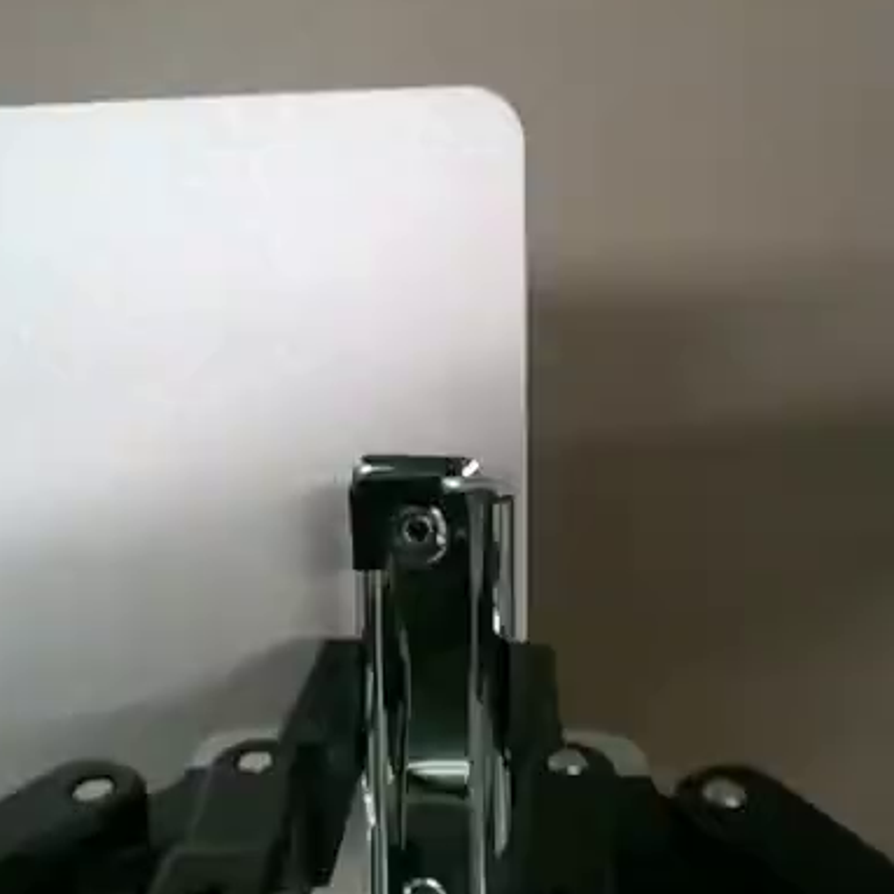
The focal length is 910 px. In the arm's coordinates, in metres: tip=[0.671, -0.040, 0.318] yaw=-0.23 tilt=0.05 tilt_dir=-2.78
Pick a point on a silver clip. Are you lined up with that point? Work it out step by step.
Silver clip: pixel (435, 722)
Where the gripper would land: (439, 689)
Offset right in the image ≈ 0.001 m
Offset up in the image ≈ 0.001 m
Image right, in the arm's axes = (cos(yaw), sin(yaw)) = (cos(-0.23), sin(-0.23)) = (0.974, -0.228)
Image up, in the arm's axes = (-sin(yaw), cos(yaw)) = (0.228, 0.974)
Move = offset right × image right + offset up × image up = 0.001 × (0.974, -0.228) + 0.001 × (0.228, 0.974) = (0.001, 0.001) m
Goal = tip + move = (0.671, -0.040) + (0.001, 0.001) = (0.672, -0.039) m
Length of the move = √(0.001² + 0.001²) = 0.001 m
Lined up (within 0.02 m)? 0.001 < 0.02, so yes
